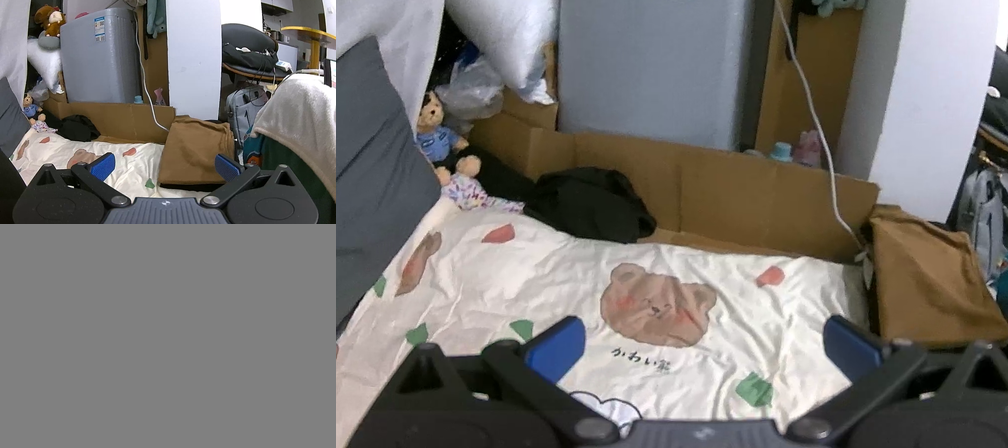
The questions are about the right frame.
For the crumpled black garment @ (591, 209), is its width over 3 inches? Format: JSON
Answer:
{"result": true}
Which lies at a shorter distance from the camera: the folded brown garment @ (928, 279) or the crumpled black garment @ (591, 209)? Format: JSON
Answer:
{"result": "folded brown garment"}
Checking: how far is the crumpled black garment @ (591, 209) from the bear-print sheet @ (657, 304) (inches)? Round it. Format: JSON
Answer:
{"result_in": 11}
